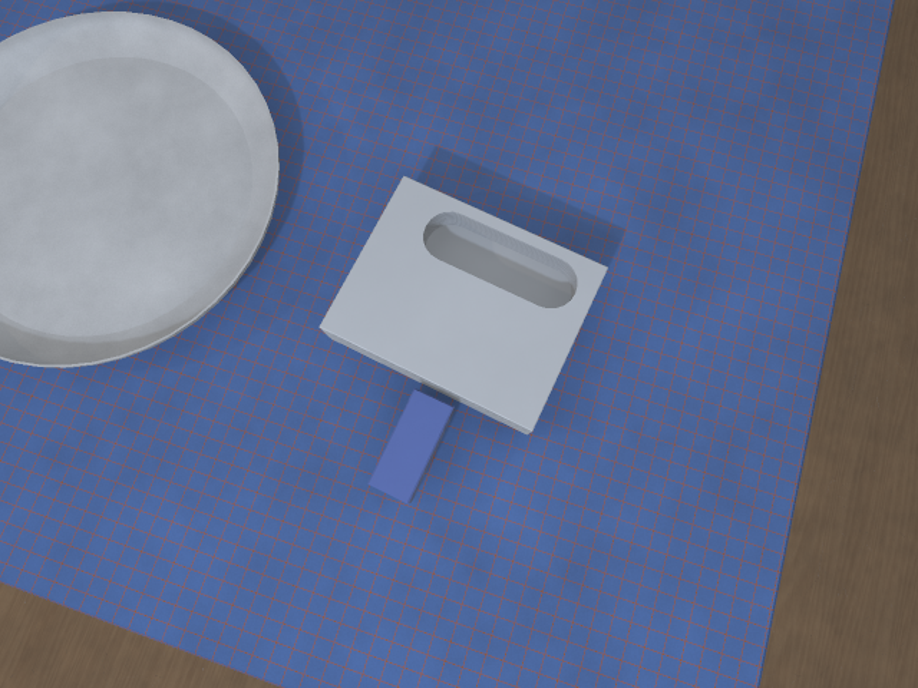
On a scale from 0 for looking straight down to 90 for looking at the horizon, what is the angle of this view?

12°

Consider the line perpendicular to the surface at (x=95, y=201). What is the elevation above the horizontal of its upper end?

90°

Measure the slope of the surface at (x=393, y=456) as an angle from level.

0°

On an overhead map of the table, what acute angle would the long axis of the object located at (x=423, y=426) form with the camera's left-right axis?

65°

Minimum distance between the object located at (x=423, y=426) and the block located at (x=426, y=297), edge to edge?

0.5 cm

